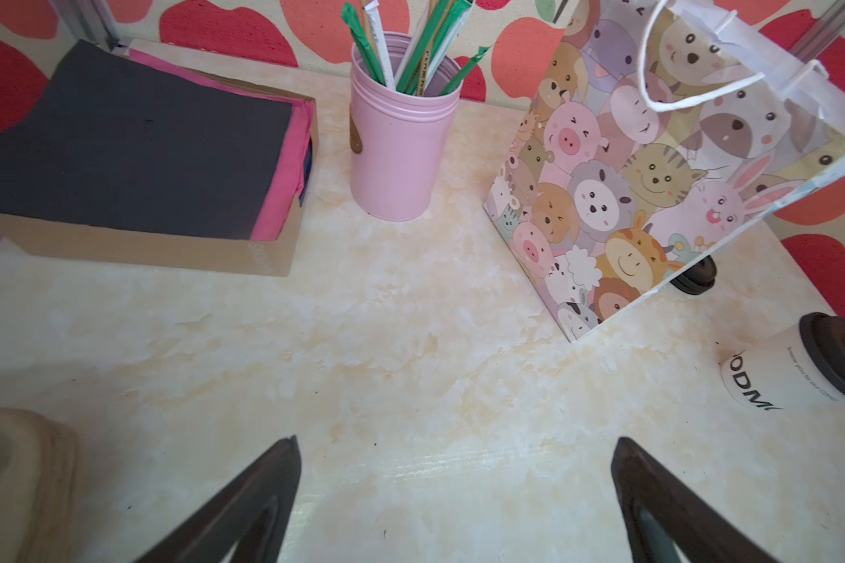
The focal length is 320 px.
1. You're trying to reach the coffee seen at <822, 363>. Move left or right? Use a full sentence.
To reach the coffee seen at <822, 363>, the hand has to go right.
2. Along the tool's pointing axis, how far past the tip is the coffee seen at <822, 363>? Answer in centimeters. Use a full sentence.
Measured along the approach axis, the fingertips are short of the coffee seen at <822, 363> by 18.2 centimeters.
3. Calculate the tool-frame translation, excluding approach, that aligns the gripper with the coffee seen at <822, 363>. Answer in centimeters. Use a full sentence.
Aligning the claw with the coffee seen at <822, 363> in the end effector's frame takes 37.0 centimeters to the right and 13.6 centimeters down.
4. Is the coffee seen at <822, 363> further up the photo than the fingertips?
Yes.
